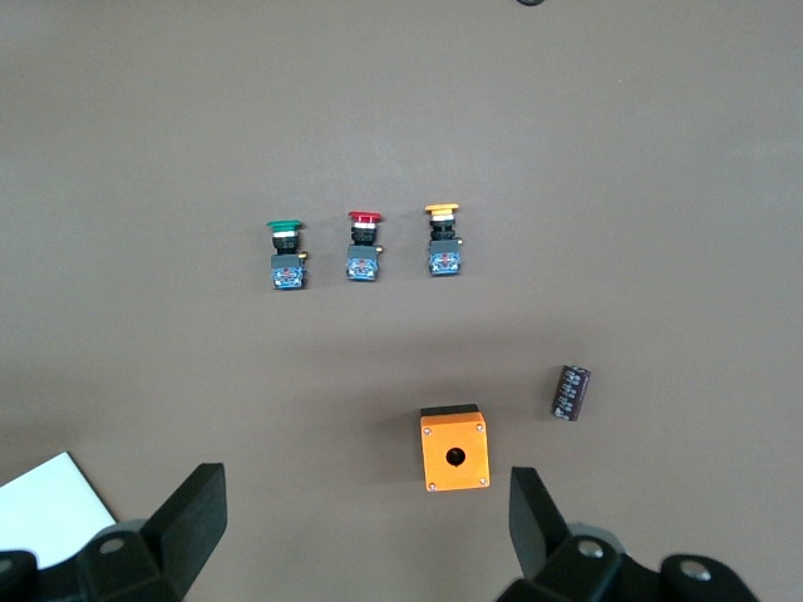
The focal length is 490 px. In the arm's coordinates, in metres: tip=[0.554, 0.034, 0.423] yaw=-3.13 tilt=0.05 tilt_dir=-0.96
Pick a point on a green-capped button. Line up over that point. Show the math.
Green-capped button: at (285, 253)
Spot straight below the gripper: (401, 324)
Gap right in the image ≈ -0.132 m
Gap up in the image ≈ 0.086 m
Image right, in the arm's axes = (cos(yaw), sin(yaw)) = (cos(-3.13), sin(-3.13)) = (-1.000, -0.012)
Image up, in the arm's axes = (-sin(yaw), cos(yaw)) = (0.012, -1.000)
Move = gap right × image right + gap up × image up = -0.132 × (-1.000, -0.012) + 0.086 × (0.012, -1.000) = (0.133, -0.084) m
New position = tip + move = (0.554, 0.034) + (0.133, -0.084) = (0.687, -0.050) m
Length of the move = √(0.133² + (-0.084)²) = 0.157 m
Lined up before the move (within 0.02 m)? 0.157 ≥ 0.02, so no
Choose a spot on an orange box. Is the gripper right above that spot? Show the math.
Orange box: at (454, 449)
Spot straight below the gripper: (401, 324)
Gap right in the image ≈ 0.059 m
Gap up in the image ≈ -0.137 m
Image right, in the arm's axes = (cos(yaw), sin(yaw)) = (cos(-3.13), sin(-3.13)) = (-1.000, -0.012)
Image up, in the arm's axes = (-sin(yaw), cos(yaw)) = (0.012, -1.000)
Move = gap right × image right + gap up × image up = 0.059 × (-1.000, -0.012) + (-0.137) × (0.012, -1.000) = (-0.061, 0.136) m
New position = tip + move = (0.554, 0.034) + (-0.061, 0.136) = (0.493, 0.170) m
Length of the move = √((-0.061)² + 0.136²) = 0.149 m
Lined up (within 0.02 m)? 0.149 ≥ 0.02, so no
